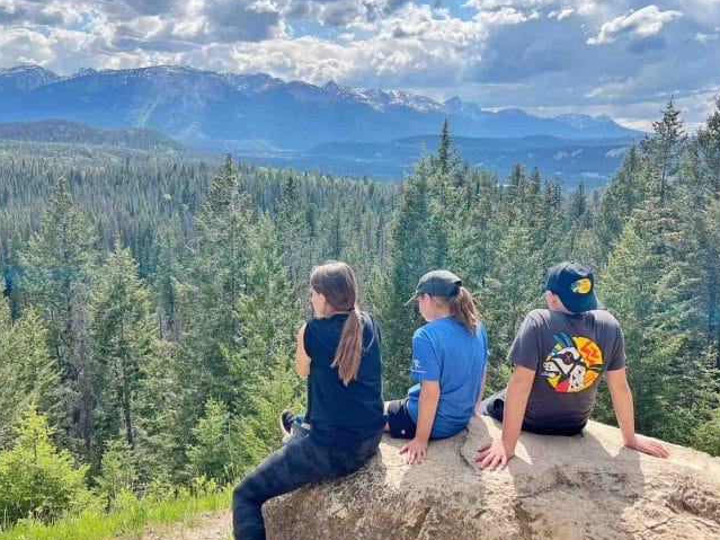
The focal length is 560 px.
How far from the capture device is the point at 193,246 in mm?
42638

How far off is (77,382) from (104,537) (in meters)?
34.2

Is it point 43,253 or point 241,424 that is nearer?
point 241,424

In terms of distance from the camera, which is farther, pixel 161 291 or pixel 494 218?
pixel 161 291

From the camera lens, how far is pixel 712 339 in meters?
27.3

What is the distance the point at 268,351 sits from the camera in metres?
26.8

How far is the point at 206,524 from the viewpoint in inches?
273

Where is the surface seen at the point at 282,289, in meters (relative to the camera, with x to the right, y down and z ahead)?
(-4.23, 1.06, 30.32)

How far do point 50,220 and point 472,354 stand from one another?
39.0 metres

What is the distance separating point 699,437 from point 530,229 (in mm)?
18220

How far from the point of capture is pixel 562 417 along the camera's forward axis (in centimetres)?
536

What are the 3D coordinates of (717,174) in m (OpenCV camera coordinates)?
(22.13, -5.92, 34.71)

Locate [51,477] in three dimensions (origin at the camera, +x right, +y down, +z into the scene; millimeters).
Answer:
(-6129, 4119, 10958)

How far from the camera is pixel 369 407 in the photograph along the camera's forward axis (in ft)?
15.9

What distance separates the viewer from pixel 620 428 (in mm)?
5594

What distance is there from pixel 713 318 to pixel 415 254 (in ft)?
50.0

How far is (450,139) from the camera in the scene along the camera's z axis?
113ft

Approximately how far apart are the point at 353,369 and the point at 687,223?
32.6m

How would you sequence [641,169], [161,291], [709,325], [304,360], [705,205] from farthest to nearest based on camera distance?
[161,291] → [641,169] → [705,205] → [709,325] → [304,360]

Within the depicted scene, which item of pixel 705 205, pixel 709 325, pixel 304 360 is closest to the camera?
pixel 304 360

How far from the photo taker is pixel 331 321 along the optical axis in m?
4.70

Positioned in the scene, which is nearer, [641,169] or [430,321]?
[430,321]

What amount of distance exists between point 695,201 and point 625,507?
34.7m
